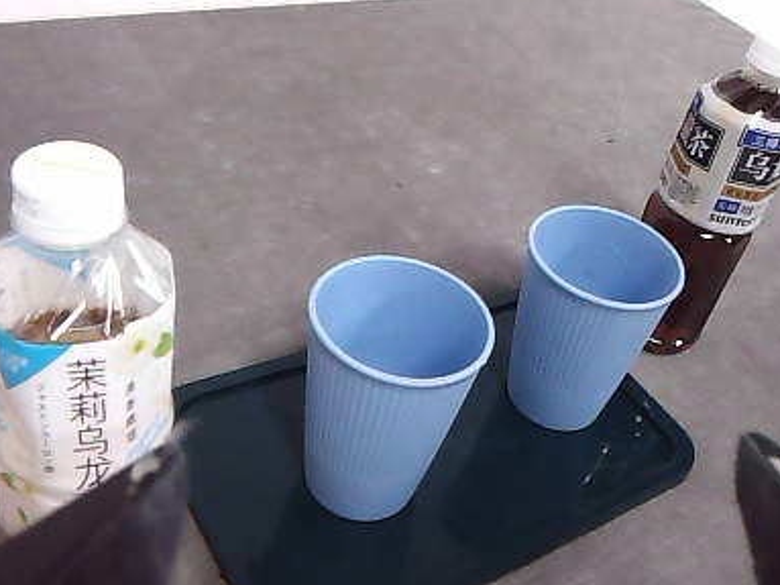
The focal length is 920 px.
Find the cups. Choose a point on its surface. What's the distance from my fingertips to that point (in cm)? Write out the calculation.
Where the fingertips would meet: at (470, 466), depth ≈ 12.3 cm
Cups: at (392, 384), depth ≈ 37.2 cm
Forward = object depth - fingertip depth = 37.2 - 12.3 = 24.9 cm
Right of the fingertips ≈ -3.0 cm
Down from the fingertips ≈ 2.7 cm
Distance = sqrt(forward^2 + right^2 + down^2) = sqrt(24.9^2 + (-3.0)^2 + 2.7^2) = 25.2 cm
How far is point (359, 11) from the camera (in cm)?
91.5
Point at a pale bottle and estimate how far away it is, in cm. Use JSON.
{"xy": [72, 345], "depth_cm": 26.8}
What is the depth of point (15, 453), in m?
0.292
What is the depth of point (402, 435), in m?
0.397
